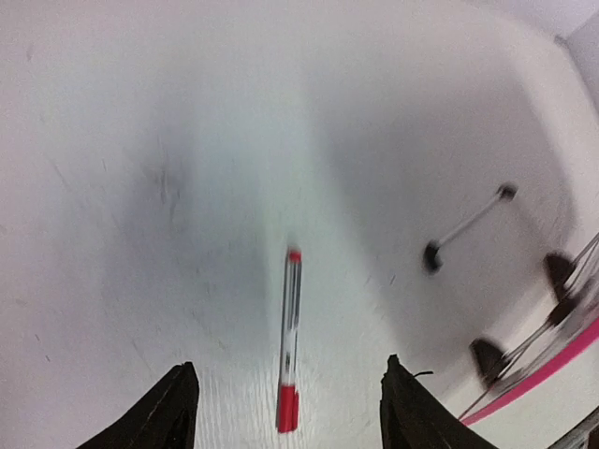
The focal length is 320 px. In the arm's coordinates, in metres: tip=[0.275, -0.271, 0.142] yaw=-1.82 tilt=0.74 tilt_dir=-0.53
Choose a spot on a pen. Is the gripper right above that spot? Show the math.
Pen: pixel (290, 318)
Where the gripper would land: (247, 336)
Error right in the picture ≈ 0.032 m
Error up in the picture ≈ 0.013 m
Picture right, in the arm's axes = (cos(yaw), sin(yaw)) = (cos(-1.82), sin(-1.82)) = (-0.247, -0.969)
Picture up, in the arm's axes = (-sin(yaw), cos(yaw)) = (0.969, -0.247)
Move = error right · picture right + error up · picture up = 0.032 · (-0.247, -0.969) + 0.013 · (0.969, -0.247) = (0.005, -0.034) m
Goal = tip + move = (0.275, -0.271) + (0.005, -0.034) = (0.280, -0.305) m
Distance to move = √(0.005² + (-0.034)²) = 0.034 m
Lined up (within 0.02 m)? 0.034 ≥ 0.02, so no
